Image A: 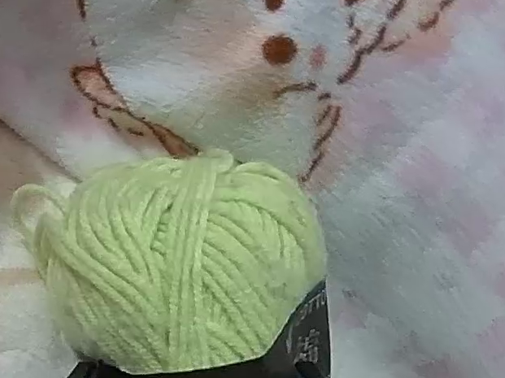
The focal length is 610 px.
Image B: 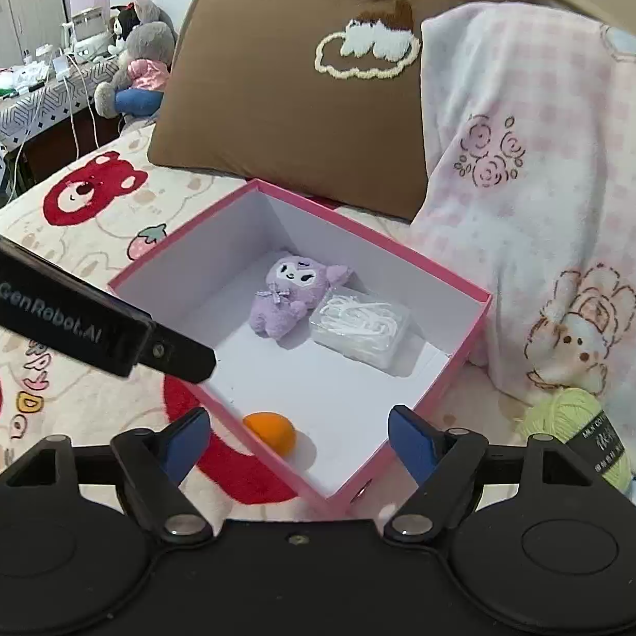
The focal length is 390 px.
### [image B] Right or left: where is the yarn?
Right

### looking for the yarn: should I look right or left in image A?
Left

